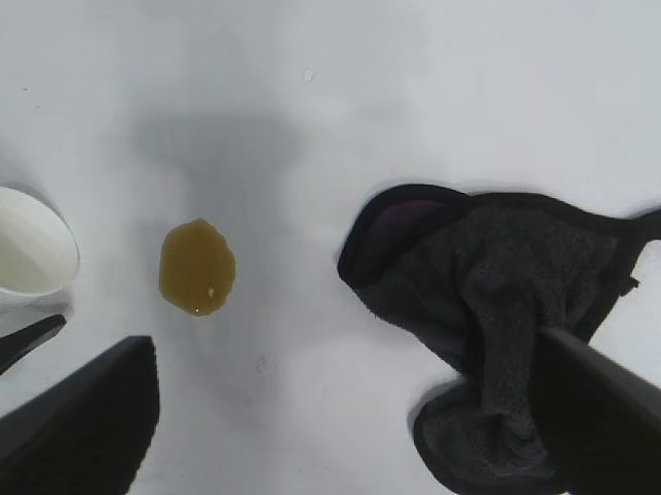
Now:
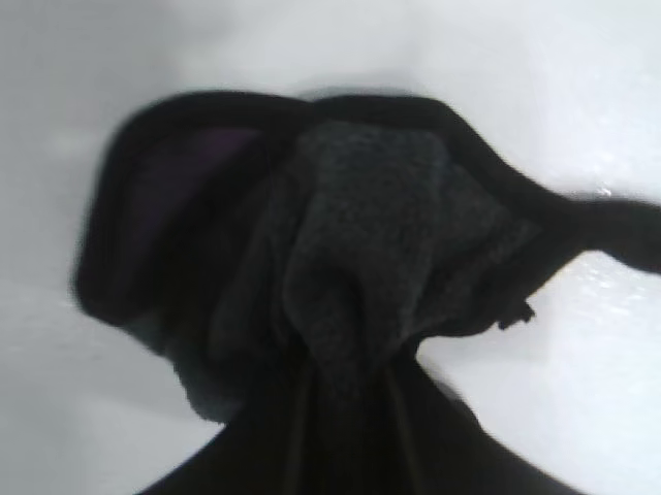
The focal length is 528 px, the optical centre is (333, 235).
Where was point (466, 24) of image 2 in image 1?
[524, 138]
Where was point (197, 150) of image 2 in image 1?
[380, 199]
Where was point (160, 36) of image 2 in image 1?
[365, 145]
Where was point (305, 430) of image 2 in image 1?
on the gripper
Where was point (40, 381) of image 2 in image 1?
[274, 331]
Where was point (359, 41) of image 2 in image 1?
[468, 147]
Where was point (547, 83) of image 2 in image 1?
[570, 167]
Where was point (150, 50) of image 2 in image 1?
[359, 152]
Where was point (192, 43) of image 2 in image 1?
[381, 149]
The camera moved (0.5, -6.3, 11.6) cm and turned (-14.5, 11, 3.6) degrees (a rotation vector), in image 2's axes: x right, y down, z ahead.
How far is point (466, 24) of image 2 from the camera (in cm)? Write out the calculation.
Same point in image 1: (524, 138)
Lens distortion: small
Without the rotation = (524, 138) rotated by (14.5, -11, -3.6) degrees = (415, -11)
Disparity in x = 415 - 466 = -51 px
Pixels from centre = 415 - 333 = 82 px
Depth = (focal length · move right - pixels from centre · move ahead) / disparity = (528 · 0.5 - 82 · 11.6) / (-51) = (264 - 951.2) / (-51) = -687.2 / (-51) = 13.5 cm
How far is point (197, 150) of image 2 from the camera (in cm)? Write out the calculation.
Same point in image 1: (380, 199)
Lens distortion: small
Without the rotation = (380, 199) rotated by (14.5, -11, -3.6) degrees = (271, 59)
Disparity in y = 59 - 150 = -91 px
Pixels from centre = 59 - 235 = -176 px
Depth = (focal length · move down - pixels from centre · move ahead) / disparity = (528 · (-6.3) - (-176) · 11.6) / (-91) = (-3326.4 - (-2041.6)) / (-91) = -1284.8 / (-91) = 14.1 cm
